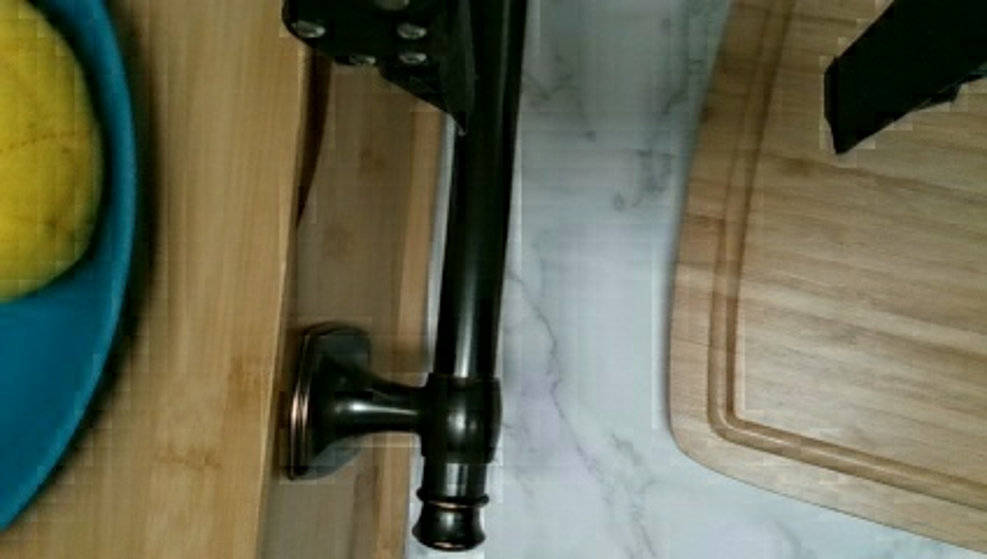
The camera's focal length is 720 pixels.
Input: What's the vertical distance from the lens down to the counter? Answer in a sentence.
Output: The camera is 31.5 cm above the counter.
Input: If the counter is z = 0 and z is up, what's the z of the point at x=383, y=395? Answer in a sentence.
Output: Measured up from the counter, the point at x=383, y=395 is at 9.3 cm.
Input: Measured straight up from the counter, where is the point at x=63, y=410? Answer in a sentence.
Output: Measured up from the counter, the point at x=63, y=410 is at 14.8 cm.
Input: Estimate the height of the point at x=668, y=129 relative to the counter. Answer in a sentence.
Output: Relative to the counter, the height of the point at x=668, y=129 is 0.0 cm.
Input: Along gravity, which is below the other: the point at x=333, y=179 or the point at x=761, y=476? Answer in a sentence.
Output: The one that's lower is the point at x=761, y=476.
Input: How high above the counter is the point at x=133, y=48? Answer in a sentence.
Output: The point at x=133, y=48 is 13.5 cm above the counter.
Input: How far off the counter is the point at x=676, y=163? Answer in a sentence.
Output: Measured up from the counter, the point at x=676, y=163 is at 0.0 cm.
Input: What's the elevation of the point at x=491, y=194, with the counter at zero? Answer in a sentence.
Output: The point at x=491, y=194 is 8.9 cm above the counter.
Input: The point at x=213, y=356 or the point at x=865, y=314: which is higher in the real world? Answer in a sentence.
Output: Of the point at x=213, y=356 and the point at x=865, y=314, the point at x=213, y=356 is higher.
